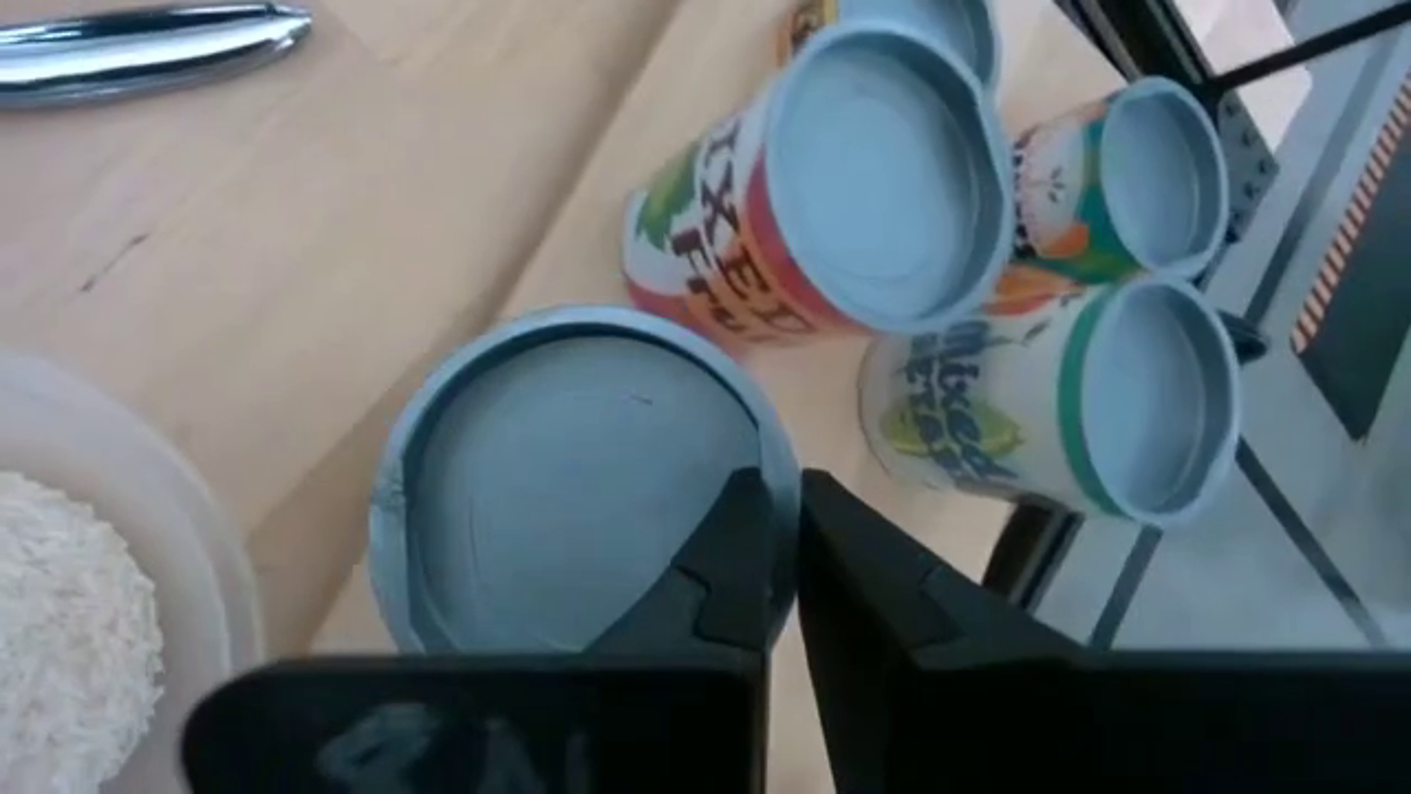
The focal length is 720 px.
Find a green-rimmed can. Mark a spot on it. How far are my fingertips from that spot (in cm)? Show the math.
Where the fingertips would meet: pixel (771, 517), depth: about 10.9 cm
Green-rimmed can: pixel (1065, 404), depth: about 17.1 cm
Ahead = object depth - fingertip depth = 17.1 - 10.9 = 6.2 cm
Right of the fingertips: about 7.7 cm
Down from the fingertips: about -1.6 cm
Distance = sqrt(ahead^2 + right^2 + down^2) = sqrt(6.2^2 + 7.7^2 + (-1.6)^2) = 10.0 cm
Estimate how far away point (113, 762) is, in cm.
17.6
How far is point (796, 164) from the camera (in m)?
0.142
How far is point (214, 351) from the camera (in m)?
0.200
